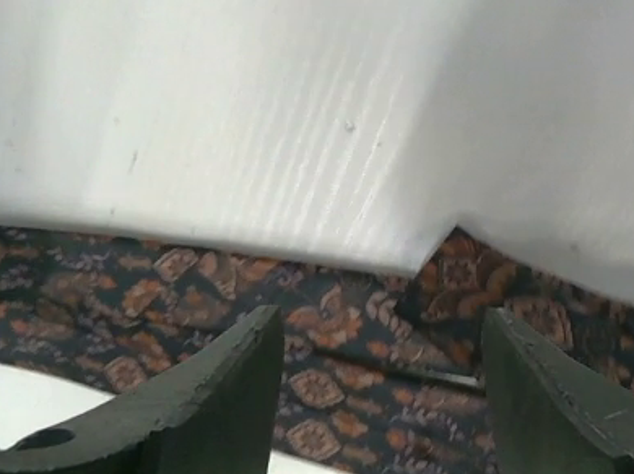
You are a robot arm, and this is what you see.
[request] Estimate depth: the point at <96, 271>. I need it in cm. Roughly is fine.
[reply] 27
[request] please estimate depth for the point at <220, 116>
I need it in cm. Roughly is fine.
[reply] 25
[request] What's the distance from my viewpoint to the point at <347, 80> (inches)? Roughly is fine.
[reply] 9
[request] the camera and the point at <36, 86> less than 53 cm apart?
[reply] Yes.
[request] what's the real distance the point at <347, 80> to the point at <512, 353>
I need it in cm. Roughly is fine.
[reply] 14
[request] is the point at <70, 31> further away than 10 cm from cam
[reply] Yes.
